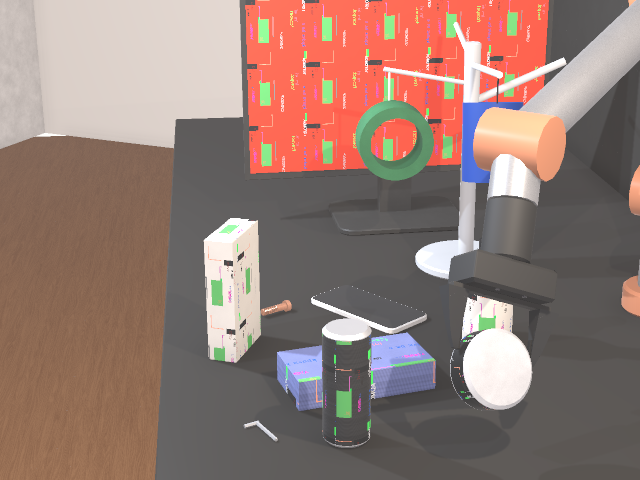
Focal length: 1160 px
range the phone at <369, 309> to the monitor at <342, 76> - 0.5 m.
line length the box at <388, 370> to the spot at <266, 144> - 0.7 m.
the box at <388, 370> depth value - 1.4 m.
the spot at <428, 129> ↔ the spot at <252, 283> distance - 0.4 m.
